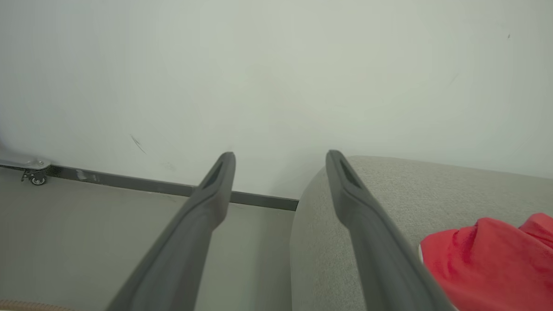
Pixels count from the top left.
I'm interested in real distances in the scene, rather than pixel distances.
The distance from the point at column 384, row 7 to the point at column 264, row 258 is 67.0 centimeters.
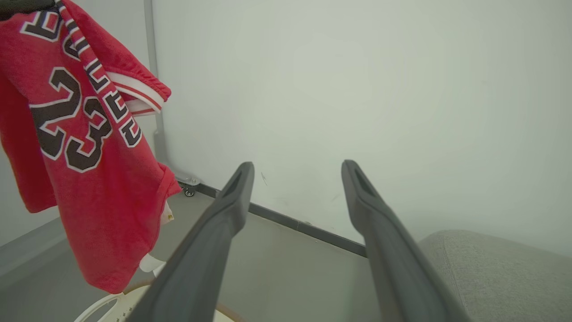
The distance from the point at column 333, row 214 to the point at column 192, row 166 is 64.5 centimeters.
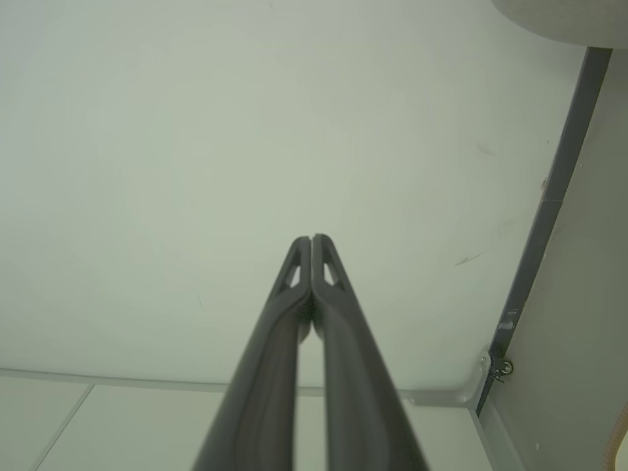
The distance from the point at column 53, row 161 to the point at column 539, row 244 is 115.2 centimeters.
